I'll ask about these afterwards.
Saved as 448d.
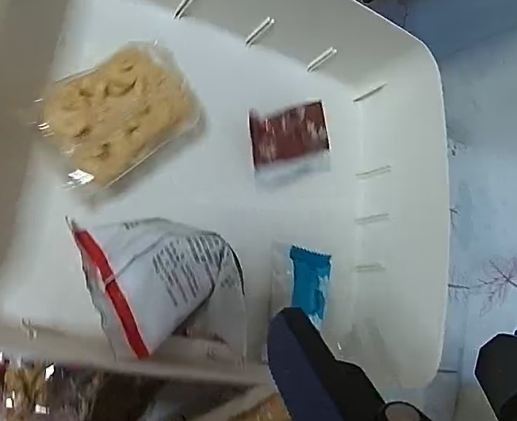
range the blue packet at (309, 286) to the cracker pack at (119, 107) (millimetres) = 187
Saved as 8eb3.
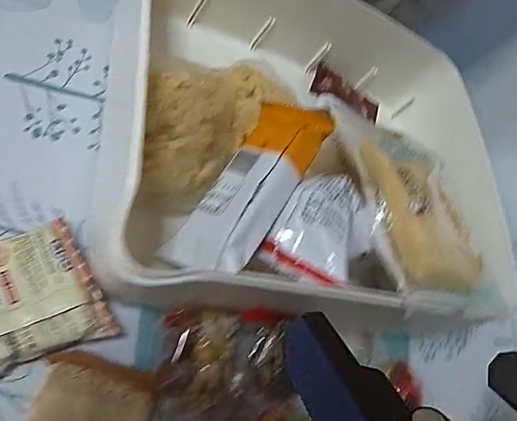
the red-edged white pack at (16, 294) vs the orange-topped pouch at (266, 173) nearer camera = red-edged white pack
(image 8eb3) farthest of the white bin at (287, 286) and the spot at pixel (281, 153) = spot at pixel (281, 153)
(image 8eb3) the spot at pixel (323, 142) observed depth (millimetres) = 300
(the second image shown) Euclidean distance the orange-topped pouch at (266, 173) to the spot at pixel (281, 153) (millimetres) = 17
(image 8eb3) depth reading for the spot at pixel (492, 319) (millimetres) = 318
